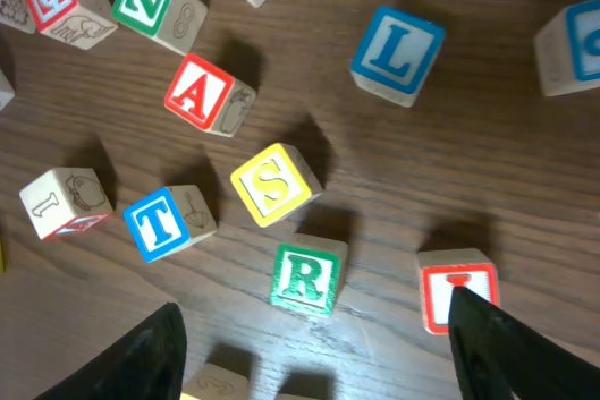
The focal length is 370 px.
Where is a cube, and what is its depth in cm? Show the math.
Position in the image: (210, 99)
Endpoints: (175, 78), (242, 118)
Apparent size = √((242 - 175)² + (118 - 78)²) = 78 px
Real size ≈ 3.8 cm
Depth = focal length × real size / apparent size = 370 × 3.8 / 78 = 18.0 cm
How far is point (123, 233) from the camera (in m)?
0.226
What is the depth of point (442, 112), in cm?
17.9
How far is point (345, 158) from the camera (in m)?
0.191
